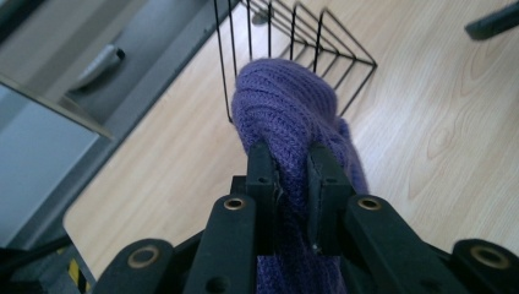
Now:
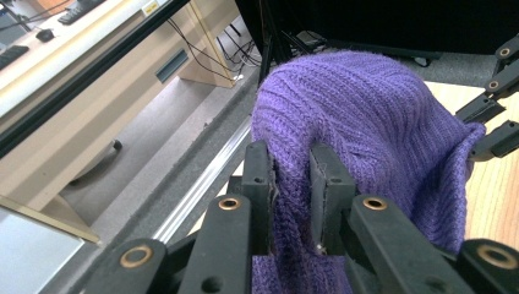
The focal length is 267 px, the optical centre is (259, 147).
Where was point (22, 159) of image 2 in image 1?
[32, 51]
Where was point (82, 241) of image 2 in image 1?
[98, 135]
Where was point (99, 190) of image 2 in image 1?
[108, 95]
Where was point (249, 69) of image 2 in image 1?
out of view
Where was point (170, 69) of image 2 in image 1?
out of view
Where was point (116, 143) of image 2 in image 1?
[119, 51]
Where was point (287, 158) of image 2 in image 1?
moved
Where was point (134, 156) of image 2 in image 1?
[137, 63]
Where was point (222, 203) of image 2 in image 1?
on the gripper
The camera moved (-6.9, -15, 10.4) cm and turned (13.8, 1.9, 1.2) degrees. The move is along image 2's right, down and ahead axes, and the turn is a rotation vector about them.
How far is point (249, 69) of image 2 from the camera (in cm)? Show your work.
In image 1: out of view, so can't triangulate
Depth ≈ 171.9 cm
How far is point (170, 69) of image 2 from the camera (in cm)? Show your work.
In image 1: out of view, so can't triangulate
Depth ≈ 133.1 cm
